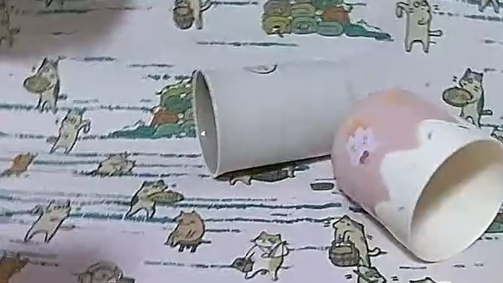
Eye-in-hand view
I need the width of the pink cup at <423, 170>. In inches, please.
2.9
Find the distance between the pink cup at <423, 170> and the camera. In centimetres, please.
25.7
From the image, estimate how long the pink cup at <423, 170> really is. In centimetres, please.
11.6
